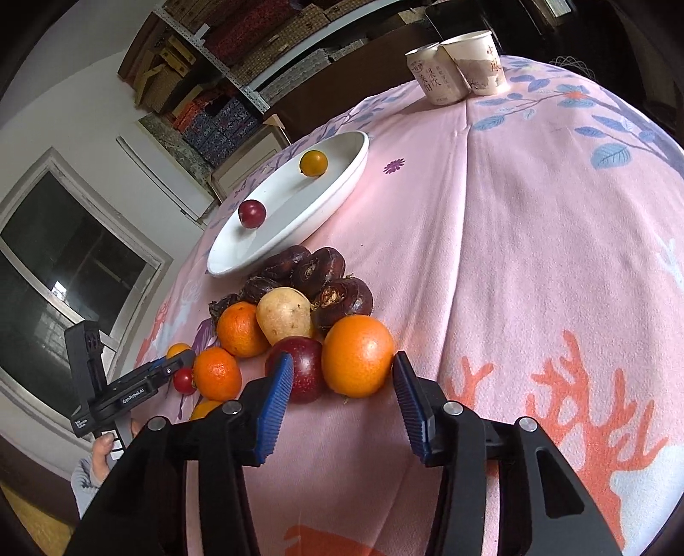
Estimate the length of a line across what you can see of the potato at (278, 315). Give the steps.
Physical span: about 3.5 cm
Edge pixels: (257, 320), (310, 309)
Apparent span = sqrt((310 - 257)^2 + (320 - 309)^2) = 54 px
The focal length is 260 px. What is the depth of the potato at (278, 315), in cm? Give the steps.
Depth = focal length * physical span / apparent span = 260 * 3.5 / 54 = 16.9 cm
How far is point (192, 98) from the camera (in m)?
1.078
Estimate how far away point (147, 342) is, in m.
0.432
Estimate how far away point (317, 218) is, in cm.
21.9
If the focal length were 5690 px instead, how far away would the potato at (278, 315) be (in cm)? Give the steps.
Depth = focal length * physical span / apparent span = 5690 * 3.5 / 54 = 368.8 cm
